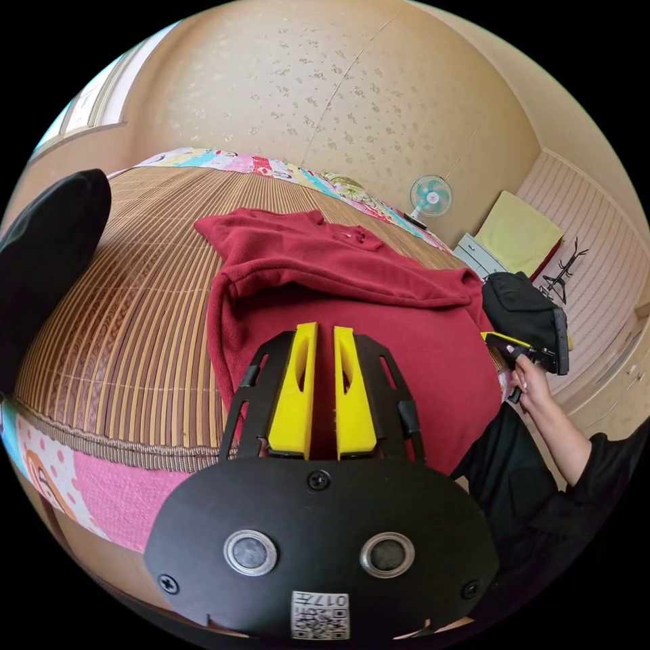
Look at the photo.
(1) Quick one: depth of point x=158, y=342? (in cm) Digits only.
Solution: 12.6
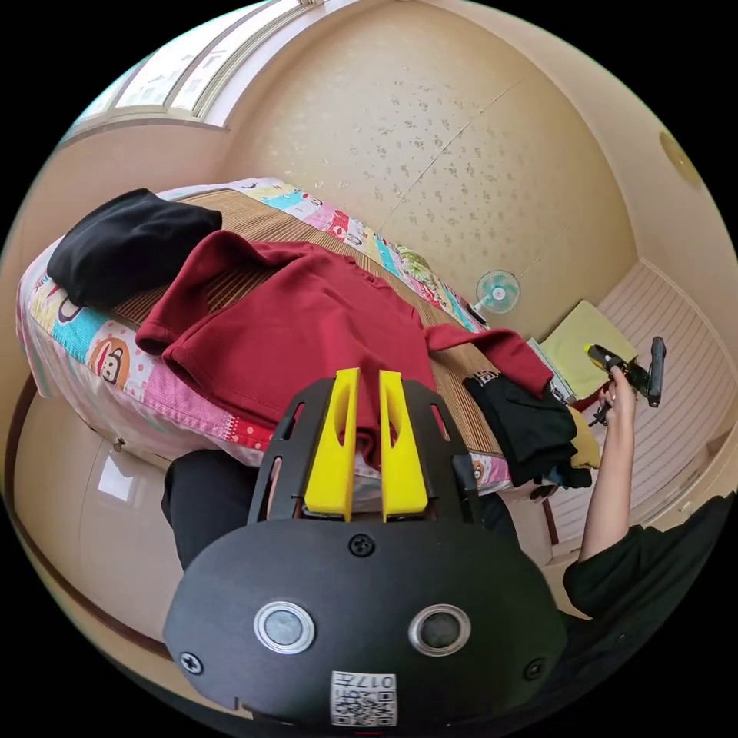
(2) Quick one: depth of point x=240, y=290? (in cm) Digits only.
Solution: 38.2
